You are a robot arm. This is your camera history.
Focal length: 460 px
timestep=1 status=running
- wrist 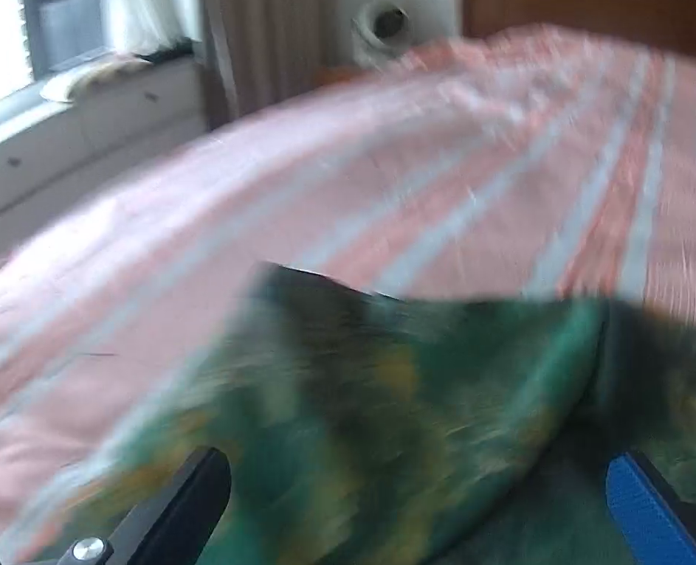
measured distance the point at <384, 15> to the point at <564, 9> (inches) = 30
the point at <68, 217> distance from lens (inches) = 26
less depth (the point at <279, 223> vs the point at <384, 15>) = point at <279, 223>
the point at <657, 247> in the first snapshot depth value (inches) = 17
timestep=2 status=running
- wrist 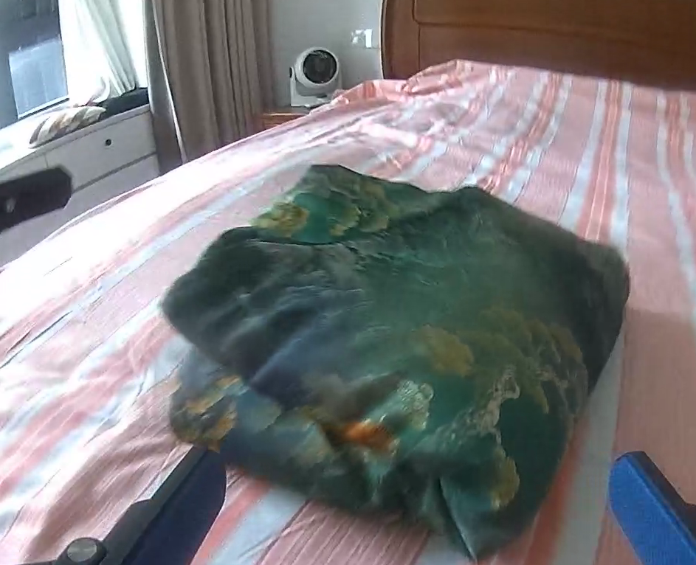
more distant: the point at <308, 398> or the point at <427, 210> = point at <427, 210>
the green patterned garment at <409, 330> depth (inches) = 10
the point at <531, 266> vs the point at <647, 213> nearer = point at <531, 266>
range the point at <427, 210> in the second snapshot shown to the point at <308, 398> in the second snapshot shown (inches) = 7
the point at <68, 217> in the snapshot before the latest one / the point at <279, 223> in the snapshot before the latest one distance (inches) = 16
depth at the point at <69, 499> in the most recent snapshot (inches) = 11
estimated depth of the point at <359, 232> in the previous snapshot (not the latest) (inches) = 20
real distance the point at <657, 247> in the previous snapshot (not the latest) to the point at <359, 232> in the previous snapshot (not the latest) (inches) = 14
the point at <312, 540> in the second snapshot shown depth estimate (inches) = 10
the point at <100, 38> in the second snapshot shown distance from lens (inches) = 72
